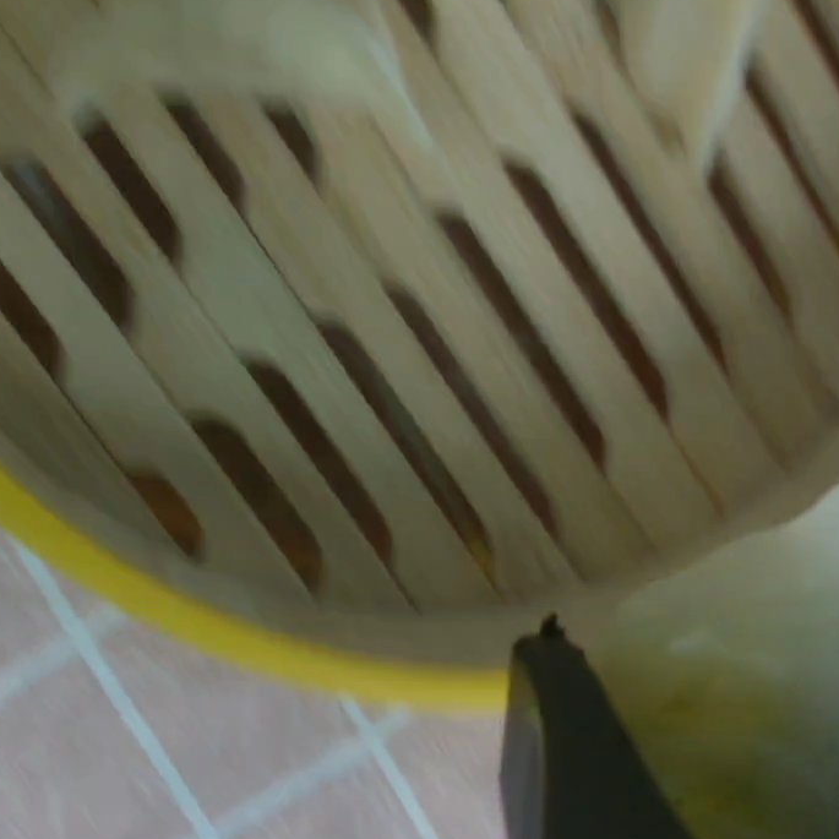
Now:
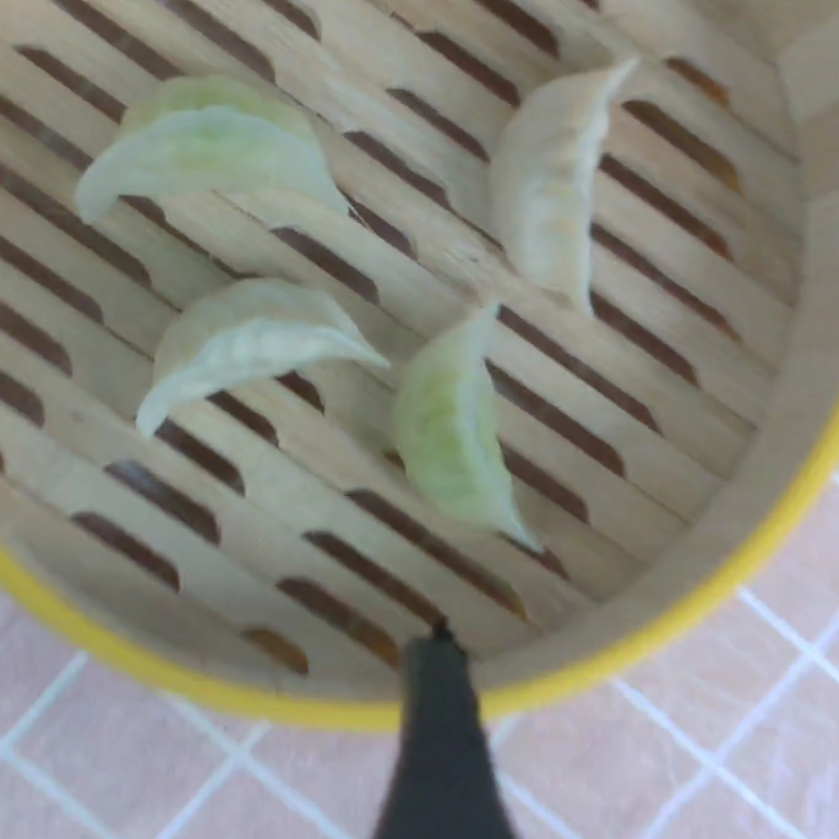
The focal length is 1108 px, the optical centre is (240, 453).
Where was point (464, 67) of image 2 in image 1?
out of view
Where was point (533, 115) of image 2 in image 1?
out of view
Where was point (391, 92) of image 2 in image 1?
out of view
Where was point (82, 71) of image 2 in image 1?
out of view
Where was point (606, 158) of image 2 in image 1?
out of view
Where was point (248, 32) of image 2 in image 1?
out of view
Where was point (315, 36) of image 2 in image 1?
out of view
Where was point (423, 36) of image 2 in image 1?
out of view
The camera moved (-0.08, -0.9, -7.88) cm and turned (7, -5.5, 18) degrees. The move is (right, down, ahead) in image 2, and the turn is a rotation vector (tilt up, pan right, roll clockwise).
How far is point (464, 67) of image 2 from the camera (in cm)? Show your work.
Match in image 1: out of view, so can't triangulate
Depth by eye ~ 26.9 cm
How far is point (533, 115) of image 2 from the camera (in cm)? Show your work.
Match in image 1: out of view, so can't triangulate
Depth by eye ~ 26.2 cm
